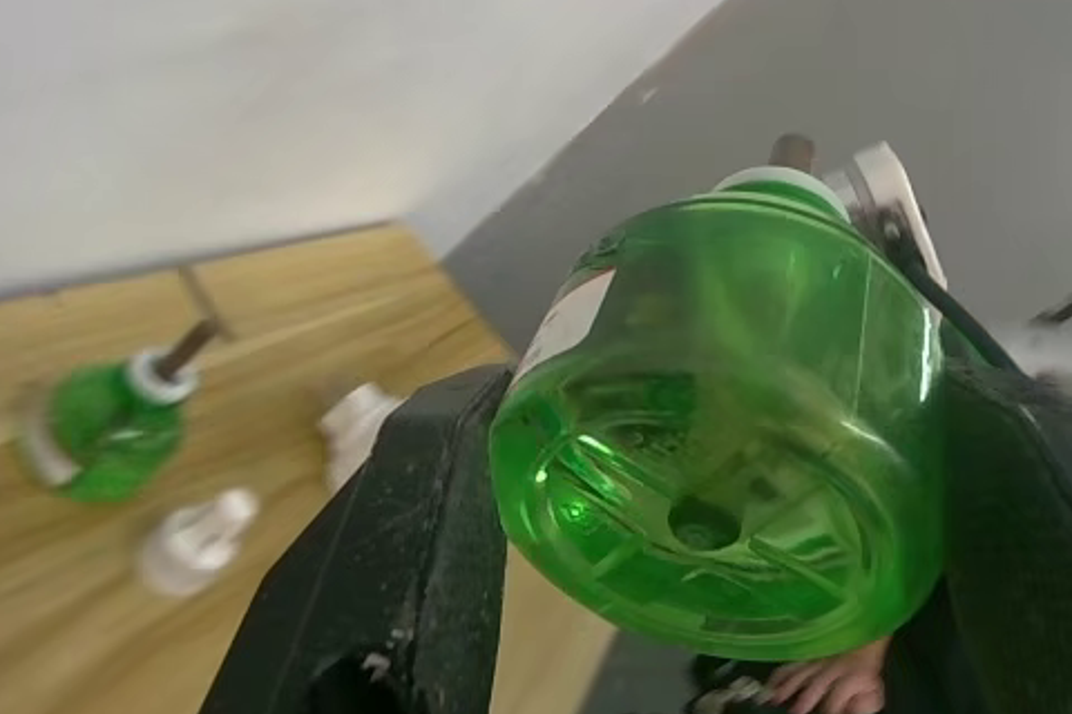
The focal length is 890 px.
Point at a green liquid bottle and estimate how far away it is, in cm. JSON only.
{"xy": [715, 440], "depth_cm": 8.0}
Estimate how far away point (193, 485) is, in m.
0.342
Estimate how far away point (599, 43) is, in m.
0.604
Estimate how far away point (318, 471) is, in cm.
40.0
